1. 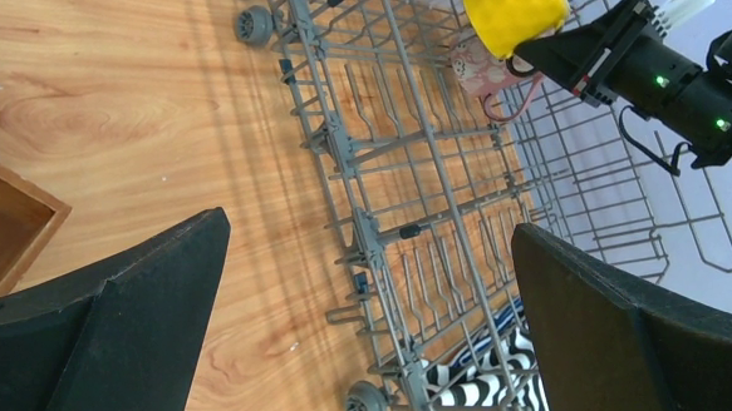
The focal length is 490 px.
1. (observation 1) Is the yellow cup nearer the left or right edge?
right
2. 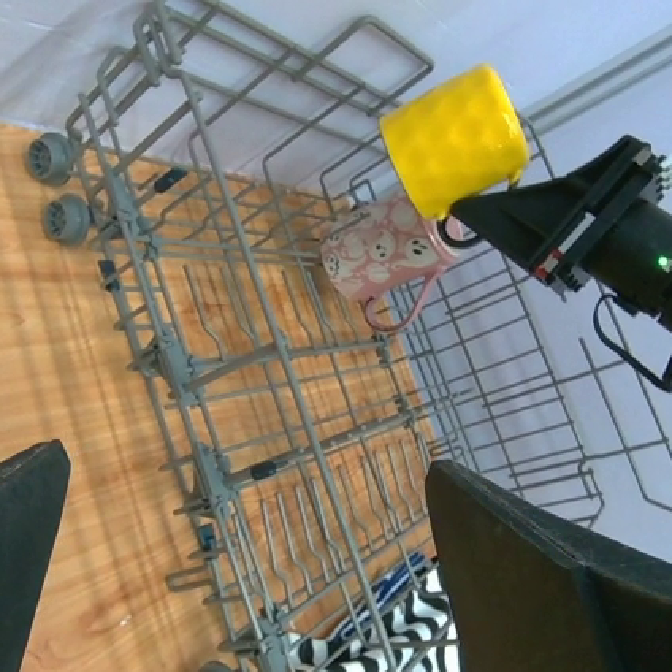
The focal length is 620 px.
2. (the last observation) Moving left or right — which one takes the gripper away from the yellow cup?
left
